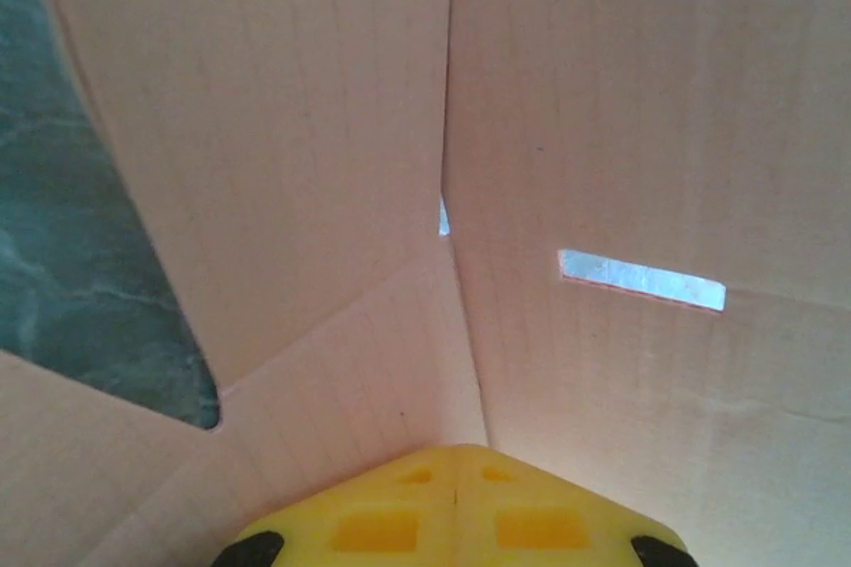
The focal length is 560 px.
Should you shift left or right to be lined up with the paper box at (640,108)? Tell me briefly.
In this image, the paper box at (640,108) sits on the gripper's right.
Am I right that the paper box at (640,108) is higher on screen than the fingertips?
Yes.
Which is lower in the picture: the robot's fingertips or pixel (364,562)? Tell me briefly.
Pixel (364,562) is lower in the picture.
